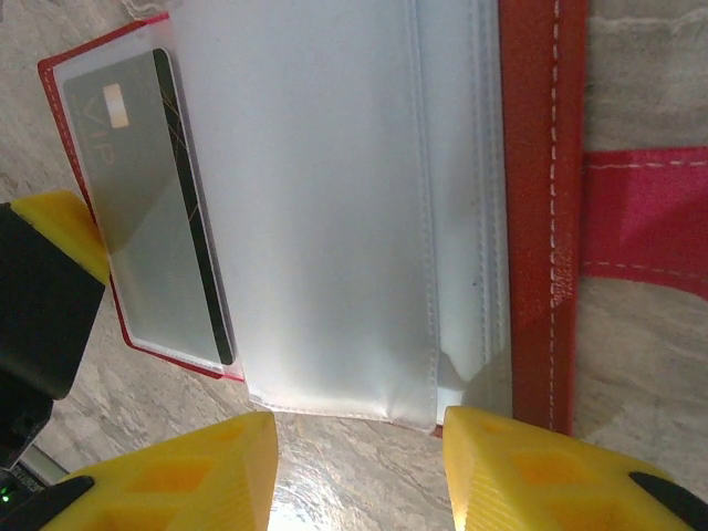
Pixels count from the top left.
(1) how far left right up down to get on the open card holder at pixel (x=541, y=220)
I need it in cm. Use a full sentence.
Solution: Along its own axes, the gripper should go toward the open card holder at pixel (x=541, y=220) by 3.2 cm right and 4.6 cm up.
